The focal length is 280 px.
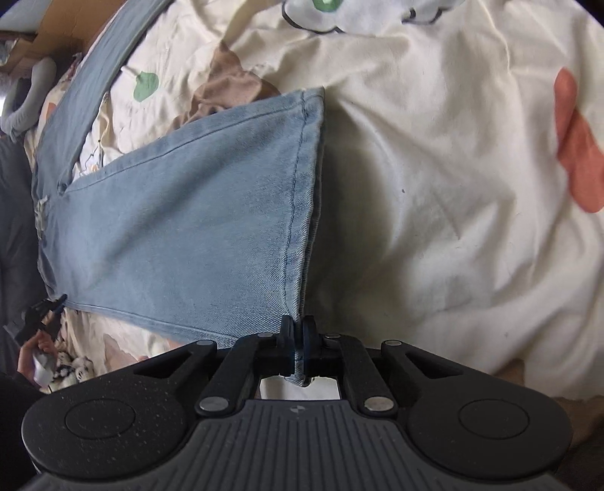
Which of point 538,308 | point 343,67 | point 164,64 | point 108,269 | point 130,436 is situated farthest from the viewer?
point 108,269

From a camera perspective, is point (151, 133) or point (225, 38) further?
point (151, 133)

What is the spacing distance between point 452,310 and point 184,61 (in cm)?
39.4

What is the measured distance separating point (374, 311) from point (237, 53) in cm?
25.4

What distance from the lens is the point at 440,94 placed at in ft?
0.49

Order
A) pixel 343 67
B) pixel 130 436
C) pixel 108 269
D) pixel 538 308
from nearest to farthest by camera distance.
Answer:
1. pixel 130 436
2. pixel 538 308
3. pixel 343 67
4. pixel 108 269

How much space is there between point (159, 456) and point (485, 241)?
0.633 feet

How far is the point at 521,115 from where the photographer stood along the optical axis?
0.12 metres

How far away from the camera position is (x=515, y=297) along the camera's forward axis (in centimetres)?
14.5

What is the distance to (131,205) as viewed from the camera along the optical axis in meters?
0.30

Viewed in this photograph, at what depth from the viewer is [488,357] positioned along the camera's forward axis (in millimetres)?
158

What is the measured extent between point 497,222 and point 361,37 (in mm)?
171

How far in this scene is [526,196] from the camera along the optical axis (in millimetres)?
133

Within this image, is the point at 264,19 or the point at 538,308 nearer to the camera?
the point at 538,308

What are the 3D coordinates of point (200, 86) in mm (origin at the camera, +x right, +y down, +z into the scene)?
(-102, -177, 238)

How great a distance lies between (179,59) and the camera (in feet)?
0.90

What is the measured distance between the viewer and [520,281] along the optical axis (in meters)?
0.14

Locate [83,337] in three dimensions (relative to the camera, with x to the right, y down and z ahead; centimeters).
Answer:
(-54.0, 19.9, 52.9)

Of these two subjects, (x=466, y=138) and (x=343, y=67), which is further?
(x=343, y=67)

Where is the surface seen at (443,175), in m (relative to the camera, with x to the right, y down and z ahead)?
(0.095, -0.054, 0.162)

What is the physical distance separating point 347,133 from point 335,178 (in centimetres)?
3.6

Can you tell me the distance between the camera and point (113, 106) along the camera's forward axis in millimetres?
366

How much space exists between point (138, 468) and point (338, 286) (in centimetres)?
19.0
